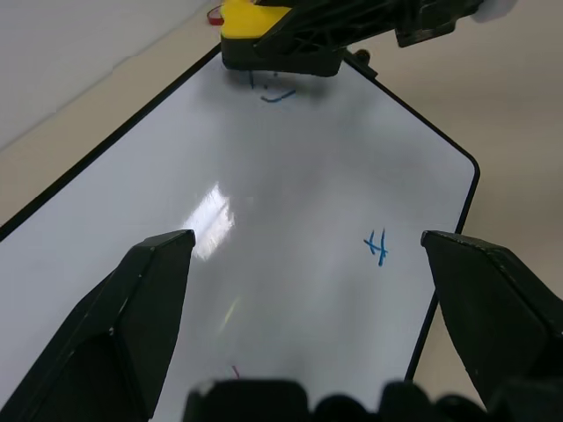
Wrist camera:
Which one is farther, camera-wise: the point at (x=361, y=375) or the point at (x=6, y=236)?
point at (x=361, y=375)
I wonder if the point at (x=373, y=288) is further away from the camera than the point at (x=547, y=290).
Yes
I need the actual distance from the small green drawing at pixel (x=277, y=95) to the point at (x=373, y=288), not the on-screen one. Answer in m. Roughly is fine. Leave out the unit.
0.13
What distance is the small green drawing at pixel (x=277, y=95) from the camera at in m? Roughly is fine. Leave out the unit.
0.22
